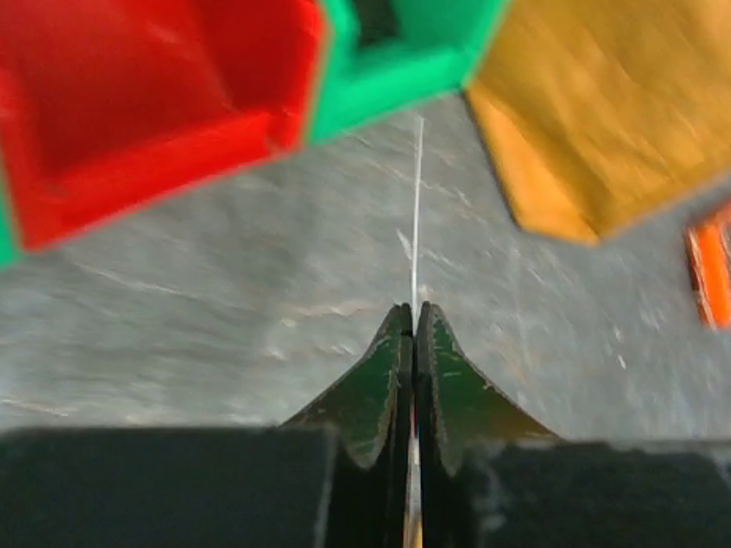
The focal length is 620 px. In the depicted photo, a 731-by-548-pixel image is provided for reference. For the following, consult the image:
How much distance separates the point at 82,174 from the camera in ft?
0.716

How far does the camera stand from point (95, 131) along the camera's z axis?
26.2 cm

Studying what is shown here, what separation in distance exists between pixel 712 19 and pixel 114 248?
0.980 ft

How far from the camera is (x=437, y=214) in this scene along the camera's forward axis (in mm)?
376

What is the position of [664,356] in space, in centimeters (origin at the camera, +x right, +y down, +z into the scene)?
(27.1, 7.6, 54.2)

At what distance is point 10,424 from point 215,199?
0.395 feet

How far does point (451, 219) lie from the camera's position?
1.256 feet

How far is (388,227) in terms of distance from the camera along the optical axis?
1.159 ft

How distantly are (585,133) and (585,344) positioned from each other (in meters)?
0.181

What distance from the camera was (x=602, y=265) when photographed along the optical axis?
48.3 centimetres

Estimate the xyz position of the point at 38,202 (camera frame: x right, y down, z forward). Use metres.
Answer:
(-0.104, -0.023, 0.205)

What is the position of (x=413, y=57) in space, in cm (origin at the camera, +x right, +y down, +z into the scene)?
(2.5, -11.2, 31.3)

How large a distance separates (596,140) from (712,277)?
29.2cm

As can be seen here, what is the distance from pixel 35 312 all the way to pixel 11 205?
65 mm

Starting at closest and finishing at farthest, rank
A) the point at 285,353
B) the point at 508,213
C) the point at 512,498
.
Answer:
the point at 512,498, the point at 285,353, the point at 508,213

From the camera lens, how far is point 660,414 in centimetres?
53.6

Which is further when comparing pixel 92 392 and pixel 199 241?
pixel 199 241

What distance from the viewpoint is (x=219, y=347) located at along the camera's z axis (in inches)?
11.62

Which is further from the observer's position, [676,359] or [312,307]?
[676,359]

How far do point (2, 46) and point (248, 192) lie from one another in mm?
112

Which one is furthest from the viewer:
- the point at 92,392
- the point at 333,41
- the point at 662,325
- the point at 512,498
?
the point at 662,325

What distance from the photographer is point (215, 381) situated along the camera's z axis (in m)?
0.294

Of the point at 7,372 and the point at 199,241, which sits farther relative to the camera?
the point at 199,241
